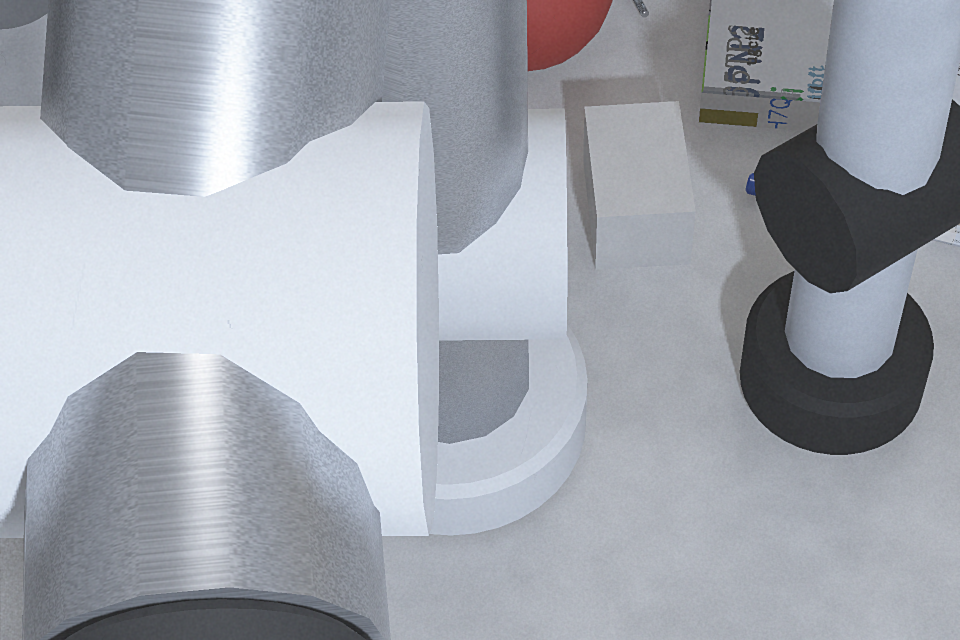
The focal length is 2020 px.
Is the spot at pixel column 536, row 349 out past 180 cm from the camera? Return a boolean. false
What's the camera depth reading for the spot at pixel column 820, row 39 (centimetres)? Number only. 89.9
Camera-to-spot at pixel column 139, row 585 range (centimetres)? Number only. 31.7
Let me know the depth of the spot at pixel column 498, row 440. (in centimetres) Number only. 76.4
